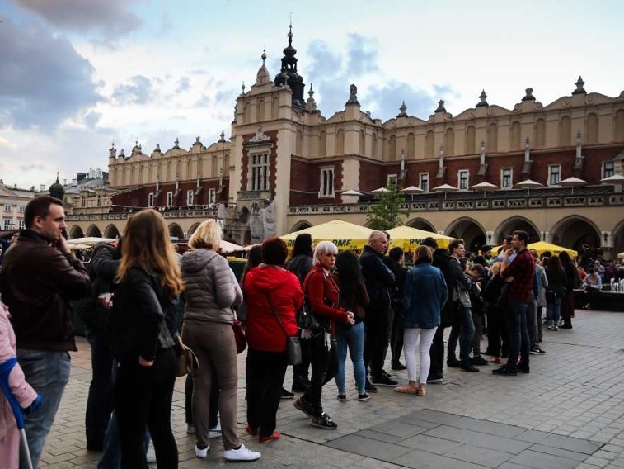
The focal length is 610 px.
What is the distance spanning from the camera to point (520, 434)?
5875mm

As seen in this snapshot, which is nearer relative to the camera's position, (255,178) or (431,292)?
(431,292)

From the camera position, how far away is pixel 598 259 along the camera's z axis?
30754 millimetres

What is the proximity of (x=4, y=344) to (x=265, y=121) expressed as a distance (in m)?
43.7

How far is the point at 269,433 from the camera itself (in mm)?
5423

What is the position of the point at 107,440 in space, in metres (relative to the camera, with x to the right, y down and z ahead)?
(-1.39, 1.40, 4.09)

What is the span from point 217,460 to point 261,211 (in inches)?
1534

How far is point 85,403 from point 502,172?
38.7 m

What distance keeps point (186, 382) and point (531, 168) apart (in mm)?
37873

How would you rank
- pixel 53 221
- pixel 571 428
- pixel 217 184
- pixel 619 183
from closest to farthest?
pixel 53 221
pixel 571 428
pixel 619 183
pixel 217 184

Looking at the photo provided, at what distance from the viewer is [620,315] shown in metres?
19.2

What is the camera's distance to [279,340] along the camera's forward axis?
211 inches

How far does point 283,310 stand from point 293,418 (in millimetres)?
1530

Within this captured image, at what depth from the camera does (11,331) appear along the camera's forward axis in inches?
129

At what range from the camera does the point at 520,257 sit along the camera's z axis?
29.2 feet

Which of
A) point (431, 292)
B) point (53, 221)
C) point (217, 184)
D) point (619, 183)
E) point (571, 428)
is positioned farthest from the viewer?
point (217, 184)

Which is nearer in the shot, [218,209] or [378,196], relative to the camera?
[378,196]

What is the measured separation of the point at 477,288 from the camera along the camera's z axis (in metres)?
10.4

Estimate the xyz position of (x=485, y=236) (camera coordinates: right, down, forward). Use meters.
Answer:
(9.82, 0.12, 34.51)

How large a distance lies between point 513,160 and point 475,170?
2.68 m

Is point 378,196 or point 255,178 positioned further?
point 255,178

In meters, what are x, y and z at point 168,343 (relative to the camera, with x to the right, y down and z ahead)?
(-0.92, 0.70, 3.87)

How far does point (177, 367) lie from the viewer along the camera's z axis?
4024mm
